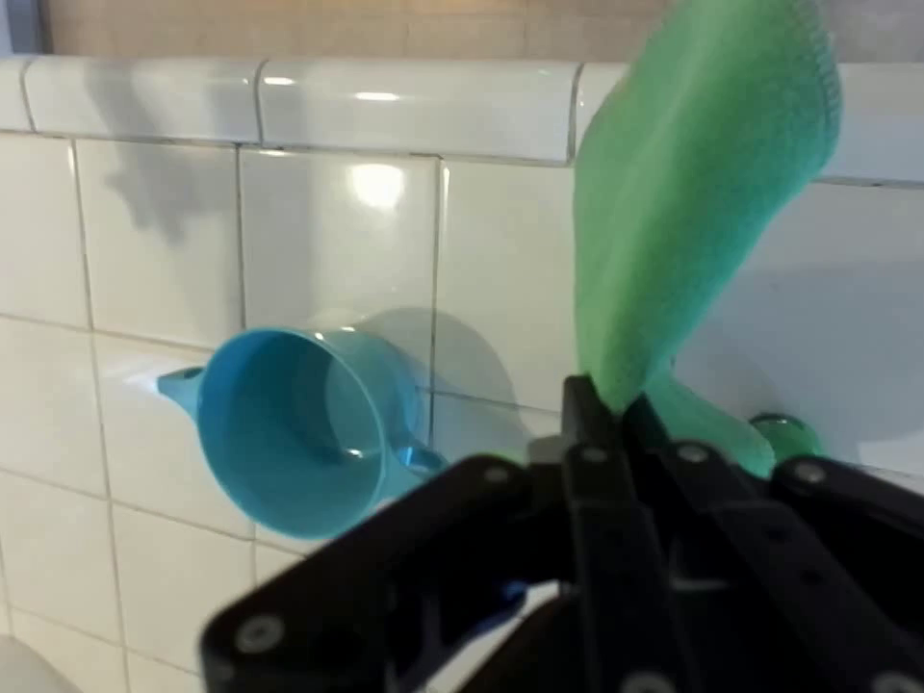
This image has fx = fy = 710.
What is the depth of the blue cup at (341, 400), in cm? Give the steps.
Physical size ≈ 10.7 cm
Endpoints: (216, 478), (412, 357)
Size in the image = sqrt((412 - 216)^2 + (478 - 357)^2) = 230 px
Depth = focal length * physical size / size in the image = 710 * 10.7 / 230 = 33.0 cm
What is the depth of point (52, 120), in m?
0.40
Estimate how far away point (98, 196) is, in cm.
39.9
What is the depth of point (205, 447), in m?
0.32
